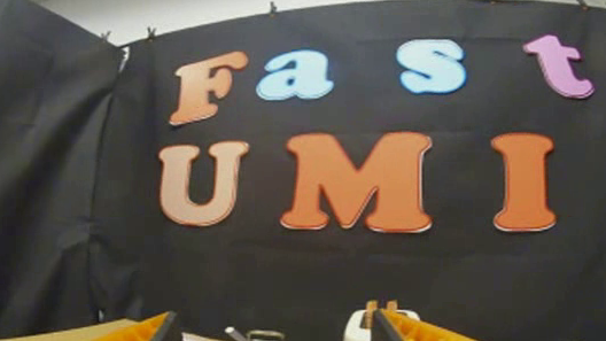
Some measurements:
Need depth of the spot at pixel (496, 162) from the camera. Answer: approx. 0.811 meters
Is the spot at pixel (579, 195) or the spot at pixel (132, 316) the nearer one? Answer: the spot at pixel (579, 195)
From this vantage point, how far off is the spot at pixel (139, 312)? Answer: approx. 1.005 meters
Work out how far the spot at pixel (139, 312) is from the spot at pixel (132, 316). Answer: approx. 0.036 meters
